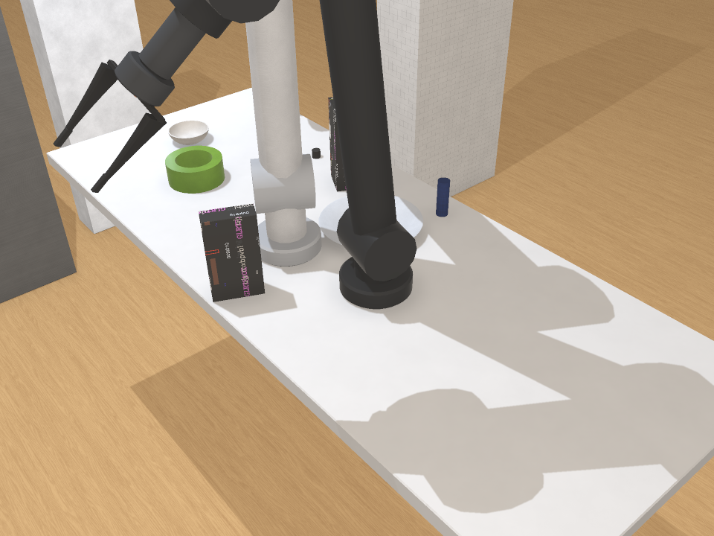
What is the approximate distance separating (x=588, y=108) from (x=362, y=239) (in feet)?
9.22

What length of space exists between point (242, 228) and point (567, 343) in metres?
0.53

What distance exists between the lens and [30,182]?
2.37 meters

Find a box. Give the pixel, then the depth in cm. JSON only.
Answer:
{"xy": [232, 251], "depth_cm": 120.4}

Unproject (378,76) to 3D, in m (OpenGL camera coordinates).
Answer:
(0.030, 0.259, -1.025)

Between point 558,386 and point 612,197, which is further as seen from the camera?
point 612,197

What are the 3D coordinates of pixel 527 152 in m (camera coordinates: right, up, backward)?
(0.742, 0.499, -3.295)

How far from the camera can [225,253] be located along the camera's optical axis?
1.20 metres

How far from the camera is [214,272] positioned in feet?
4.00

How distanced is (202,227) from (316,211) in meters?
0.35

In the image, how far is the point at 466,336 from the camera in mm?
1176

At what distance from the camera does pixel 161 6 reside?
16.367ft

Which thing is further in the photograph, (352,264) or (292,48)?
(352,264)

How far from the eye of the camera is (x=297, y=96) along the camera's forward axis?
1199mm

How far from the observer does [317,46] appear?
436.2cm

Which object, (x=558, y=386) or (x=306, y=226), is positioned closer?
(x=558, y=386)

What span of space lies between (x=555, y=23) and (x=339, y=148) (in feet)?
11.86

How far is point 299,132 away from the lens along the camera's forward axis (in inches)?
48.58
